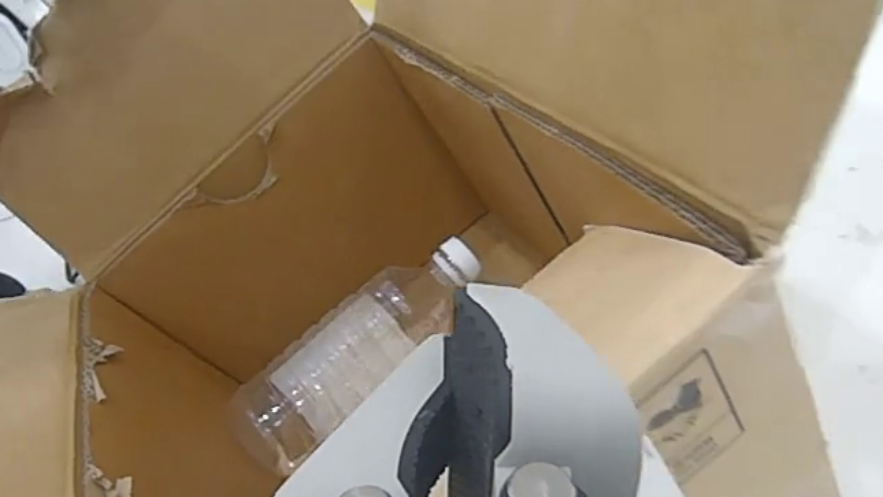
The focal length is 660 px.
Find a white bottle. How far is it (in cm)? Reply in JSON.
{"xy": [351, 352], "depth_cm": 40.4}
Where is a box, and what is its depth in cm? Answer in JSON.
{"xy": [216, 192], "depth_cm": 39.0}
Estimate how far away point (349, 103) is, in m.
0.391
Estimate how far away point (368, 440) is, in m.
0.101
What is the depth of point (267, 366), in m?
0.419
